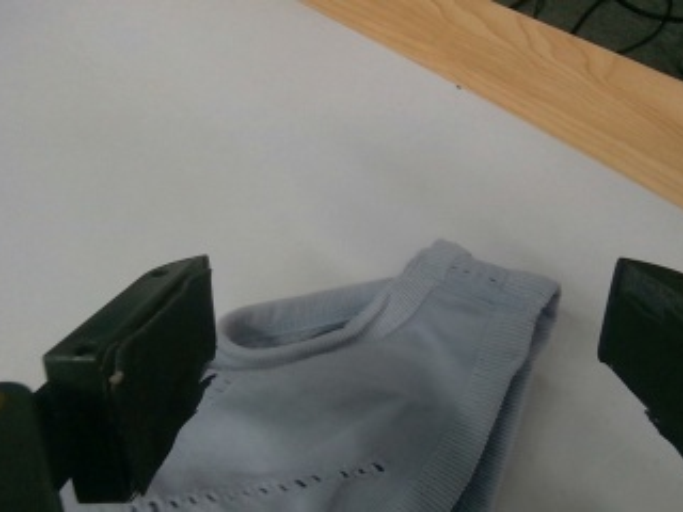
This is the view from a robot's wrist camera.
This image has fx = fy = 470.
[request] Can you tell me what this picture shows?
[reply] A light blue knit garment lies on a white surface with a wooden edge, between two dark gripper jaws.
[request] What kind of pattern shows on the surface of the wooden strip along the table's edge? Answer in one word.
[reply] Grain
[request] the depth at the spot at column 88, row 101?
[reply] Its depth is about 285 millimetres.
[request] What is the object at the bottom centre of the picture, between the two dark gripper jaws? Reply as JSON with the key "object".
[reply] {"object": "sleeveless top"}
[request] depth from camera for the ribbed hem at column 470, row 406
[reply] It's about 139 millimetres away.
